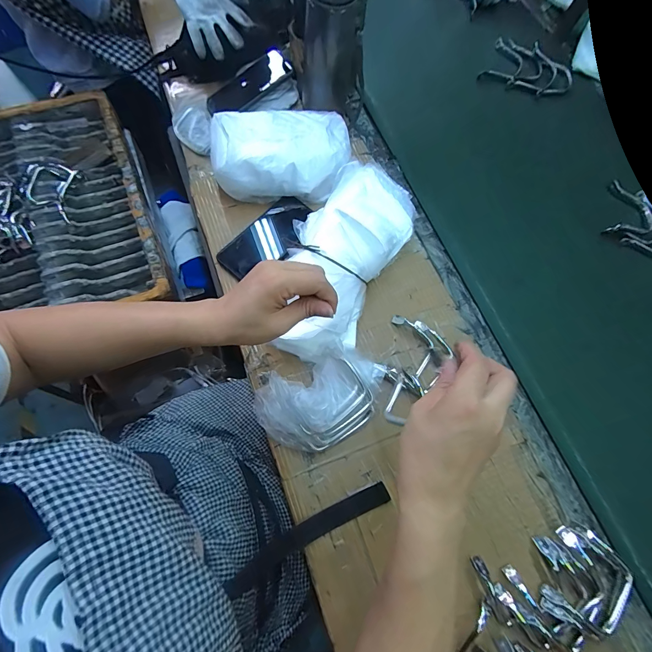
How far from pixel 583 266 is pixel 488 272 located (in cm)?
15.4

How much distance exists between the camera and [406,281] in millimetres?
521

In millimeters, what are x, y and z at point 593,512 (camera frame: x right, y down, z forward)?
(345, 241, 430)

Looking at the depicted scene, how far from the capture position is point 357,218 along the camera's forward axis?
47.1 centimetres

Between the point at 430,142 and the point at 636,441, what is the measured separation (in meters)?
0.631

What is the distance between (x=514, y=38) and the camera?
728mm

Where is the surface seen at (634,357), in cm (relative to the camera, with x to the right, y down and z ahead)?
(51.8, 5.3, 55.9)

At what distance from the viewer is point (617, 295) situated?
57.7 cm

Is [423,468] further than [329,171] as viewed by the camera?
No

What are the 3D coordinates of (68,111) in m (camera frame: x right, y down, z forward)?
(-0.570, -0.474, 0.736)

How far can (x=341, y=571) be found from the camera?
38.7cm

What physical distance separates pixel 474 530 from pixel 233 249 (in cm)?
50.3

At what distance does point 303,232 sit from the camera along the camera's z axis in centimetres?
47.7

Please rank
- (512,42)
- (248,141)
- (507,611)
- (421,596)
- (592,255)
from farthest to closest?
1. (512,42)
2. (592,255)
3. (248,141)
4. (507,611)
5. (421,596)

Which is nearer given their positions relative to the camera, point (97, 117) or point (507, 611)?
point (507, 611)

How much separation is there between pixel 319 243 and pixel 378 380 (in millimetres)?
203

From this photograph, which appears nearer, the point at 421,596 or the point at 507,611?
the point at 421,596

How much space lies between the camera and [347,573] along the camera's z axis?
0.388 m

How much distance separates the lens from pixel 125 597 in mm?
197

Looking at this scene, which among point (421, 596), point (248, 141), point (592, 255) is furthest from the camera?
point (592, 255)

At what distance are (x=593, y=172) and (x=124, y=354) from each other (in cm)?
81.3

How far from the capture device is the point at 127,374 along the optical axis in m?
1.008

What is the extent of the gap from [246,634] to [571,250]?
74.7cm
